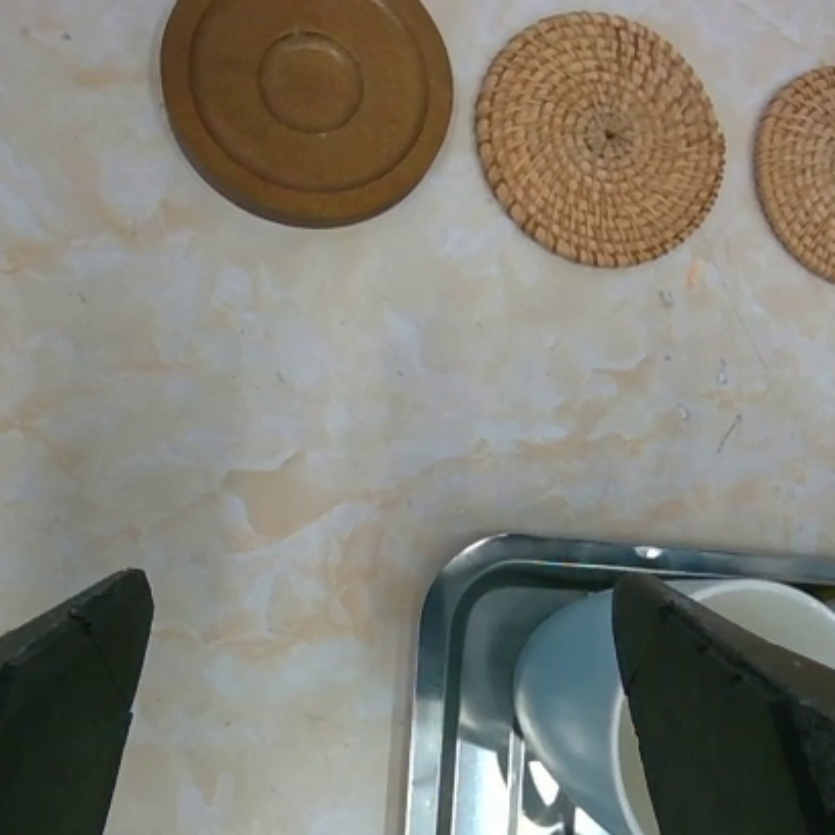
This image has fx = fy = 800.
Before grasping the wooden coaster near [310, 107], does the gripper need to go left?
yes
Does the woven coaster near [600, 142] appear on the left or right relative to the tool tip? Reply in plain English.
Aligning the TCP with the woven coaster near [600, 142] requires a shift to the right.
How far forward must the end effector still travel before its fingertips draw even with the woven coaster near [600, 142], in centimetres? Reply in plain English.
The axial distance from the jaws to the woven coaster near [600, 142] is 23.4cm.
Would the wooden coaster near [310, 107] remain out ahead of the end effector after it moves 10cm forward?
yes
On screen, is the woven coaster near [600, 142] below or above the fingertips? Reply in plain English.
The woven coaster near [600, 142] appears above the fingertips in the shot.
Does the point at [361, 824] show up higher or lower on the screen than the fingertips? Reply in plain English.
In the shot, the point at [361, 824] appears lower than the fingertips.
